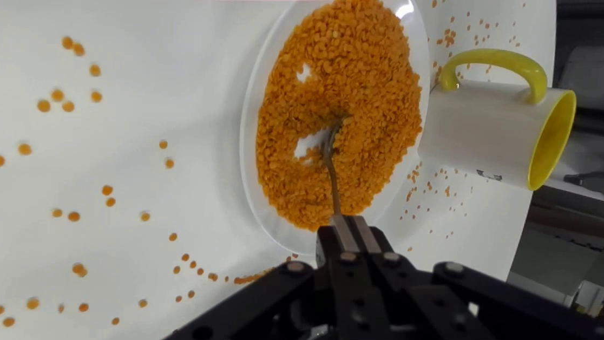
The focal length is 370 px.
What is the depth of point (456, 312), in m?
0.093
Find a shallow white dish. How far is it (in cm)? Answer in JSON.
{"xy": [295, 239], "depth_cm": 25.2}
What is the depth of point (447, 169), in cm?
40.6
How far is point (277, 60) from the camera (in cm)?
20.0
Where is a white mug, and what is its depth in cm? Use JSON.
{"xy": [498, 125], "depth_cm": 28.4}
